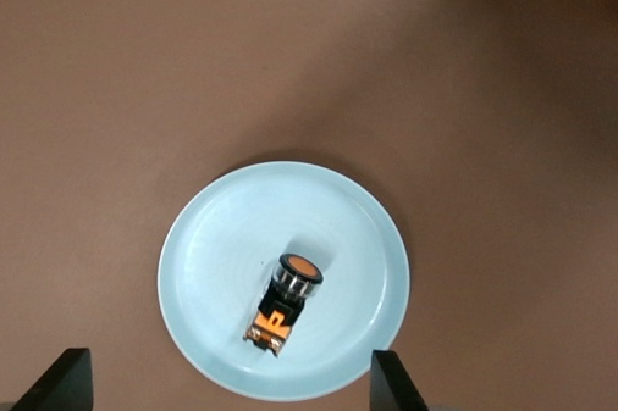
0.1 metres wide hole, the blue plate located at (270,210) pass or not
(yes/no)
no
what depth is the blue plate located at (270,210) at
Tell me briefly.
The camera is separated from the blue plate located at (270,210) by 35.3 centimetres.
